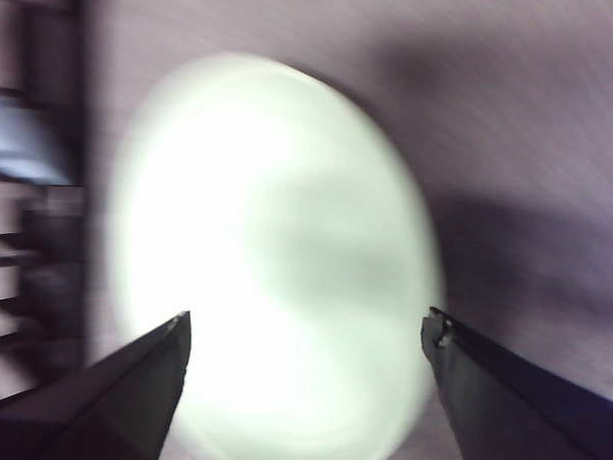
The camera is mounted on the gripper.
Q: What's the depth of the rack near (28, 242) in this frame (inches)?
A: 14.8 inches
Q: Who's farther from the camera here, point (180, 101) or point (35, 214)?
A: point (35, 214)
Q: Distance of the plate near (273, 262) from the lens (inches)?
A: 9.2 inches
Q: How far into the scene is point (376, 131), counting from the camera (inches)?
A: 7.5 inches
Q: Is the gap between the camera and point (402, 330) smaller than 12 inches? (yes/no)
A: yes
